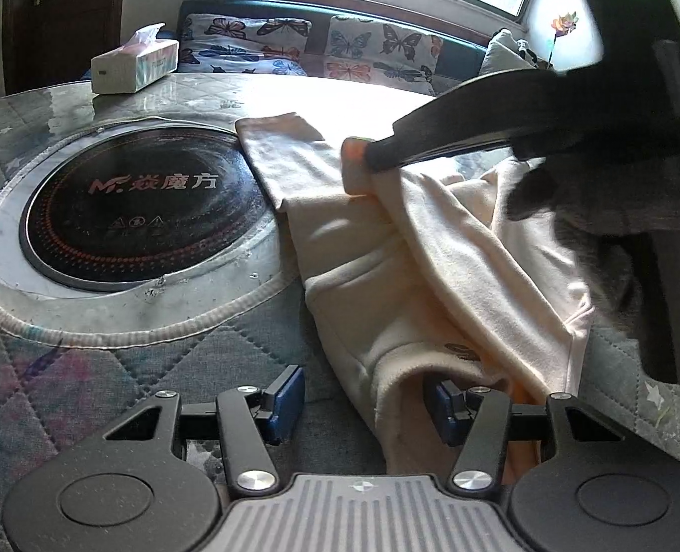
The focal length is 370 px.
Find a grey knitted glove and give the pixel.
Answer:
(662, 212)

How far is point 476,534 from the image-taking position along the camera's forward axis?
0.046m

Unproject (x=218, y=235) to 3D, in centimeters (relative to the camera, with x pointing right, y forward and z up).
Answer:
(-8.1, 23.8, 2.7)

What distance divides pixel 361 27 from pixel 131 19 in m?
1.219

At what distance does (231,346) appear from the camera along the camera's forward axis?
0.588 feet

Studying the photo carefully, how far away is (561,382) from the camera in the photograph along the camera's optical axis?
0.156 meters

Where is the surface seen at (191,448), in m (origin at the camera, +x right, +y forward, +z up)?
(-0.065, 0.138, -0.073)

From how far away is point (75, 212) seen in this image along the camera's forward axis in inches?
9.00

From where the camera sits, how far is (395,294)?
0.186 metres

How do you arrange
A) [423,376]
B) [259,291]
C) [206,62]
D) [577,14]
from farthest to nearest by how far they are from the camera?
1. [577,14]
2. [206,62]
3. [259,291]
4. [423,376]

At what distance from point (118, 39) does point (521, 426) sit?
2.241m

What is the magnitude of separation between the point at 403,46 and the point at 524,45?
905 mm

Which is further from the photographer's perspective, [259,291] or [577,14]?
[577,14]

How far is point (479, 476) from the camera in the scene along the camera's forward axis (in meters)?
0.061

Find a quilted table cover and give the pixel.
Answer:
(112,373)

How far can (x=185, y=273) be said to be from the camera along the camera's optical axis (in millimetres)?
209

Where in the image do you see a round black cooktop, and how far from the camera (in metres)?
(132,208), 0.243 metres

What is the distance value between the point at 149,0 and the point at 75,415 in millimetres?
2094

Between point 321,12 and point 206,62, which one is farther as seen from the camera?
point 321,12

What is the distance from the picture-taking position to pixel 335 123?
0.411m
